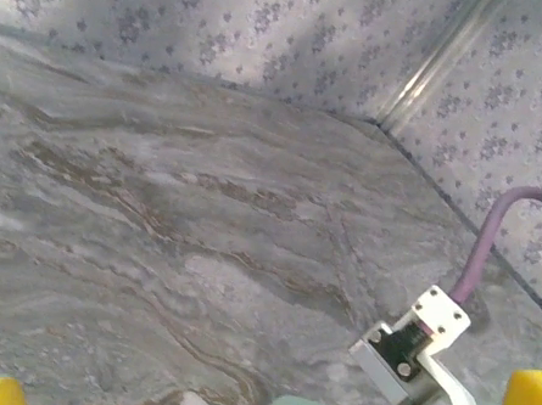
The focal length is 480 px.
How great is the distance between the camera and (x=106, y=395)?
0.870ft

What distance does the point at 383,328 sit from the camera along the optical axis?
0.224 metres

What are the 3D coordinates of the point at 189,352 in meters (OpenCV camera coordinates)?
(-0.055, 0.101, 0.317)

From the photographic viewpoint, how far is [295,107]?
75.3 cm

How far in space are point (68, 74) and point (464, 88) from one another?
669 mm

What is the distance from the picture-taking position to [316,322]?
0.408 m

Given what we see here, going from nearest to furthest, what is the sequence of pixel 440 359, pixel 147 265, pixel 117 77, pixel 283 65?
pixel 147 265 → pixel 440 359 → pixel 117 77 → pixel 283 65

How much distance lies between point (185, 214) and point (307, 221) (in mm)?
153

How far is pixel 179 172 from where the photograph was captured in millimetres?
464

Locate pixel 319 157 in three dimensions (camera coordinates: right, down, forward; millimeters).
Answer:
(66, -61, 663)

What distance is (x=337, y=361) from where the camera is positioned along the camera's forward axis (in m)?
0.386

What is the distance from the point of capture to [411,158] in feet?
3.070

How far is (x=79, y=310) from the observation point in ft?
0.973

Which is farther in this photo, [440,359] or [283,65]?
[283,65]

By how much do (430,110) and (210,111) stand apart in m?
0.495

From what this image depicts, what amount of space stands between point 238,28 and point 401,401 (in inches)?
22.03

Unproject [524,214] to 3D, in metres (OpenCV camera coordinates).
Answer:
(0.408, 0.020, 0.779)

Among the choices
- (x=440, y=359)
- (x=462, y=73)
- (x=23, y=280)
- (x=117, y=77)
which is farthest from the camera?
(x=462, y=73)

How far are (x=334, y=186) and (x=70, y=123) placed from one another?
328 millimetres

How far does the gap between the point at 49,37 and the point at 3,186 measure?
274 millimetres

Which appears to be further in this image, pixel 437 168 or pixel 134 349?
pixel 437 168

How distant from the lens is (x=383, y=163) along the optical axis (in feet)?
2.549
